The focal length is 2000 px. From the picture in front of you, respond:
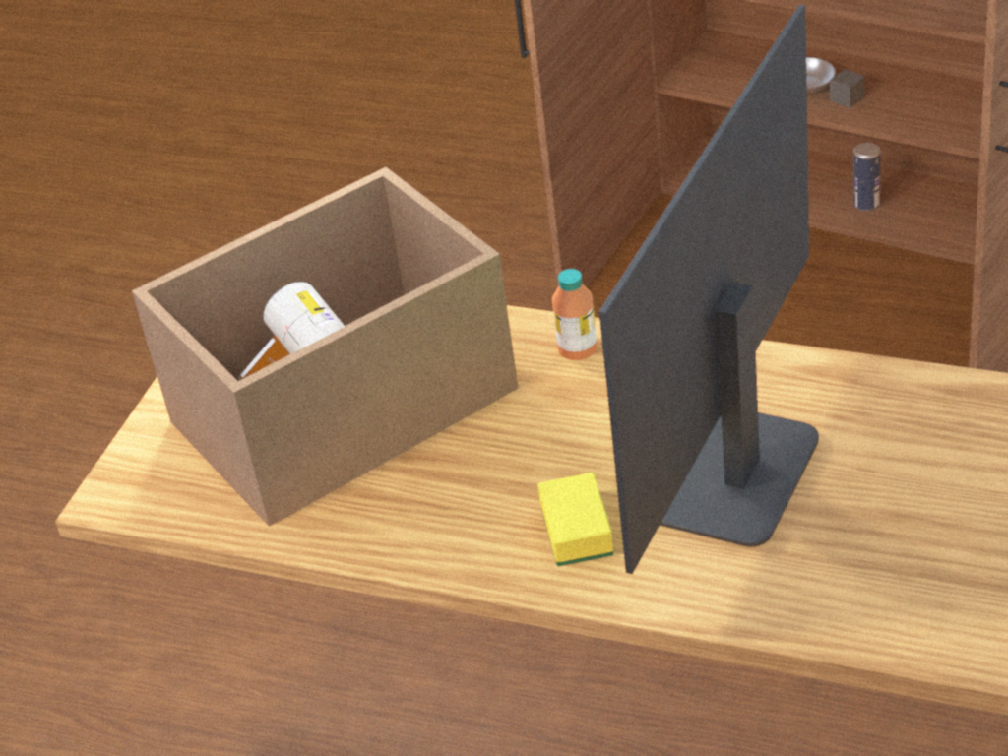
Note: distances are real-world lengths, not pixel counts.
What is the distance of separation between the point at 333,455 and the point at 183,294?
0.933 feet

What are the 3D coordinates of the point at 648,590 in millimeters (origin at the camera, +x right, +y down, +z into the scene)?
(166, 245, 2312)

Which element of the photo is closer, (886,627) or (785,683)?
(886,627)

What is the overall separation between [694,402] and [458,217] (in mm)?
1995

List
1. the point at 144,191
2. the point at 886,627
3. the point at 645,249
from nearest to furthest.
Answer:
1. the point at 645,249
2. the point at 886,627
3. the point at 144,191

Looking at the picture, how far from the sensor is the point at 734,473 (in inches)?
94.33

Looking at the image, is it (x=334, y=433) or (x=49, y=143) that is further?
(x=49, y=143)

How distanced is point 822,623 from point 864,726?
0.873 metres

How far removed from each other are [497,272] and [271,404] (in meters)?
0.333

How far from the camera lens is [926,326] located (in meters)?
3.751

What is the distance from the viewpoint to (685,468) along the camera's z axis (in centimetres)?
226.5

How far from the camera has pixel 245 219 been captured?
4.262m

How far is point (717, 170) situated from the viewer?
215.1 cm

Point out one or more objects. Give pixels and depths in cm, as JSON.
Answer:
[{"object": "monitor", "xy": [714, 327], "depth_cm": 225.5}]

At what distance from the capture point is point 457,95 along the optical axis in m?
4.538

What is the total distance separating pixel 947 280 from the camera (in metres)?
3.847

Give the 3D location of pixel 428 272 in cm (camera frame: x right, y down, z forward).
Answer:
(-9.9, -14.0, 264.4)

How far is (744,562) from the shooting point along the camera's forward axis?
232.8 cm
